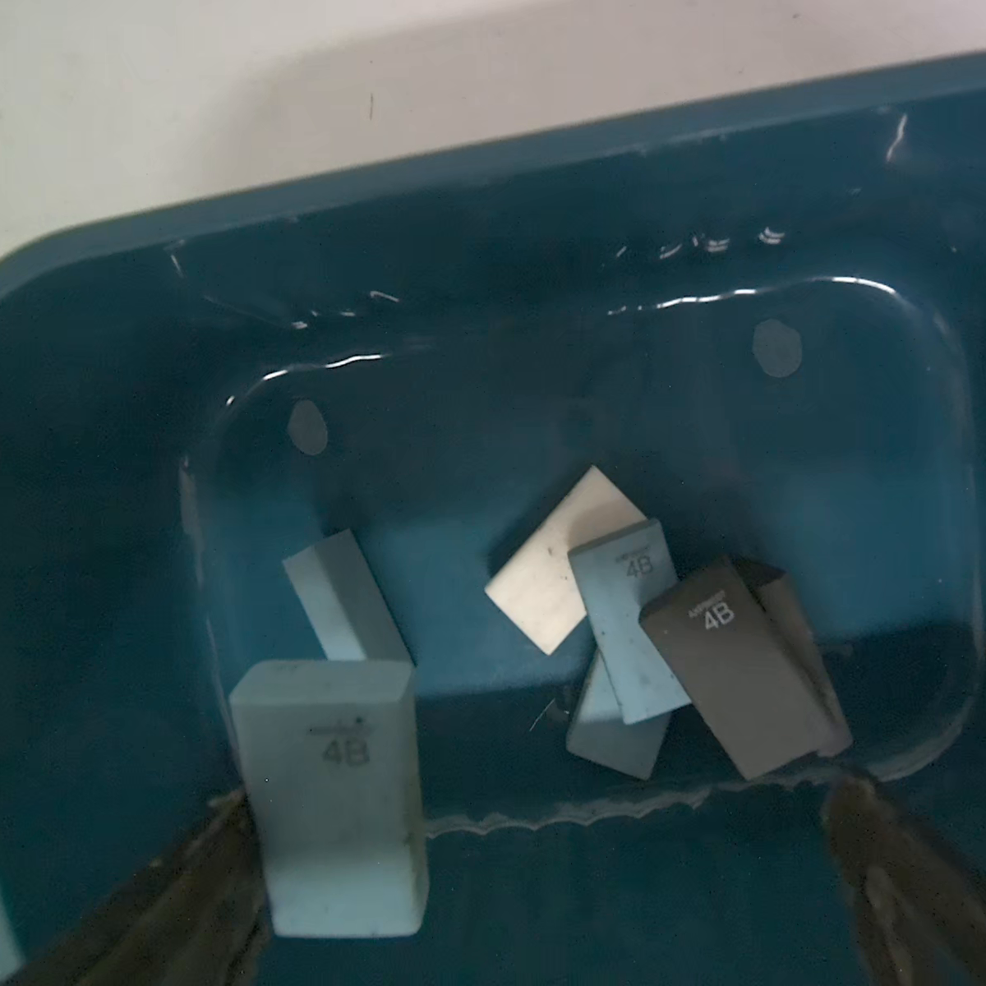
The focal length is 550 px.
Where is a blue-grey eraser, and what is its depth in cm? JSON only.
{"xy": [624, 573], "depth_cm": 14.0}
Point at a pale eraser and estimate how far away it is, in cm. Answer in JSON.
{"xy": [624, 748], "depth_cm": 15.6}
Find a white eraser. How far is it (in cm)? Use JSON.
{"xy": [531, 587], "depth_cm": 15.1}
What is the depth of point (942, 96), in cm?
8.6
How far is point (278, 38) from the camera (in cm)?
15.3
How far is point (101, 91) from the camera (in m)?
0.16
